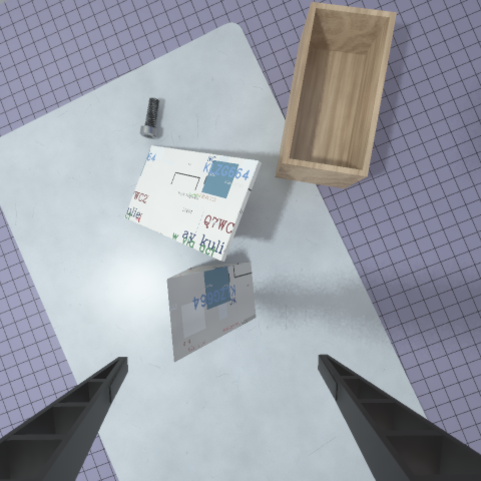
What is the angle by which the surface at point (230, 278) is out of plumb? 29 deg
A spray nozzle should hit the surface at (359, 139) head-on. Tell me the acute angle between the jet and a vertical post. 90 deg
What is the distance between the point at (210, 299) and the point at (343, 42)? 24 centimeters
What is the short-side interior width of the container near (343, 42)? 5 centimeters
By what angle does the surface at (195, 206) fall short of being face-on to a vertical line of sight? 36 deg
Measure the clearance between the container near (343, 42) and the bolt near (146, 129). 11 centimeters
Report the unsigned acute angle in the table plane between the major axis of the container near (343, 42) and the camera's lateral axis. 80 deg
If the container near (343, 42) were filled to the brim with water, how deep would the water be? 5 centimeters
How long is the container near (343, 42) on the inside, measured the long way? 11 centimeters
